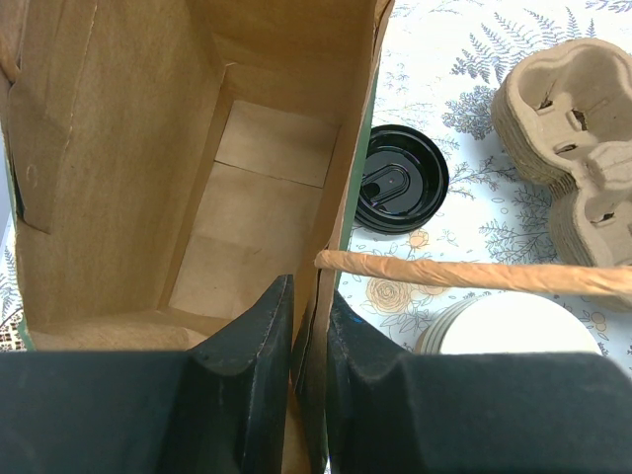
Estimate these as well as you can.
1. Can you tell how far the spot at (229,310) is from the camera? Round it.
0.30 m
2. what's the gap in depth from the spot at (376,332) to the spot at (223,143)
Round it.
0.23 m
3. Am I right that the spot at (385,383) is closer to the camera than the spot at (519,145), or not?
yes
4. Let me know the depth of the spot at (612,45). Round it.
0.30 m
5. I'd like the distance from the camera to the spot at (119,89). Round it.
0.18 m
